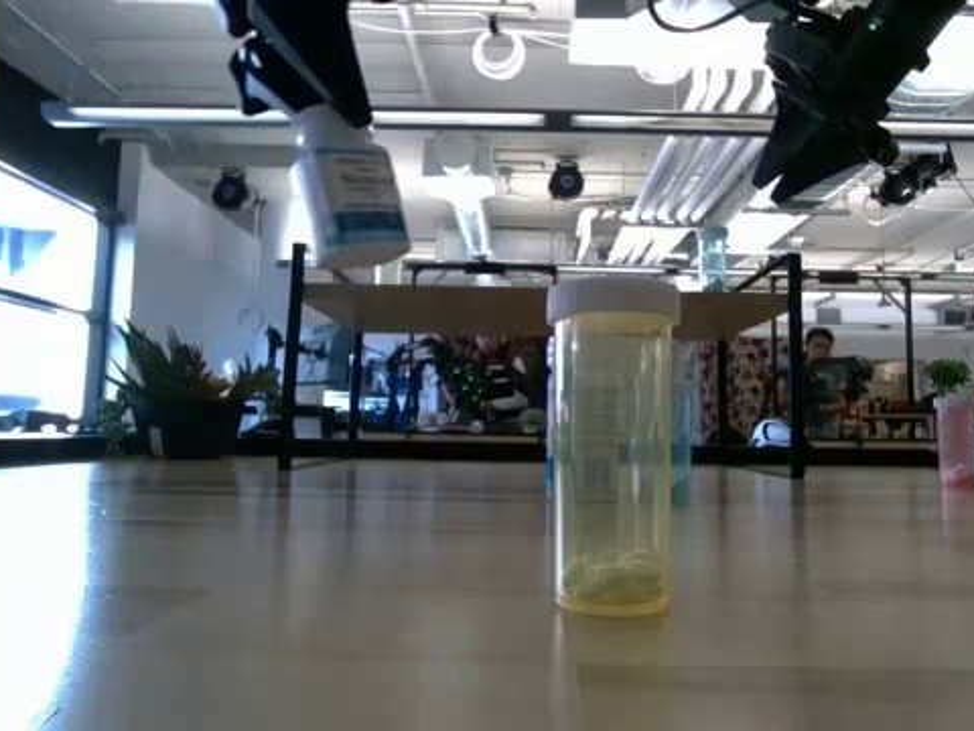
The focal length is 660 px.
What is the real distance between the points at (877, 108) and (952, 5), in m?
0.08
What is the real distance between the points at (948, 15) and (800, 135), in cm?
12.7
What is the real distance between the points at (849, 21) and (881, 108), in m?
0.07
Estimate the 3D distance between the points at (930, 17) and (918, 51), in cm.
2.3
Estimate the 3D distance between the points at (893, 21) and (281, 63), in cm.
43.2
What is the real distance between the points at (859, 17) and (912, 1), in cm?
3.6
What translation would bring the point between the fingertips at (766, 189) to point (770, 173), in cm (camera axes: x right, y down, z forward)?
-0.6, -0.7, -2.5
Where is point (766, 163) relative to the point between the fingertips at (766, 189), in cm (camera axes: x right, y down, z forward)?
-0.8, -1.6, -2.3
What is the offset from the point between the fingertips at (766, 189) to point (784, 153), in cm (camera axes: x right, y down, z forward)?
0.2, -2.0, -3.6
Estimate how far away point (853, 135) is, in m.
0.55
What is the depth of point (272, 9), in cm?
32.6
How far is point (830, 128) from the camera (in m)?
0.51
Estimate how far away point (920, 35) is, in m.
0.48
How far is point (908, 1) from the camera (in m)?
0.48
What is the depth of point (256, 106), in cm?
44.0
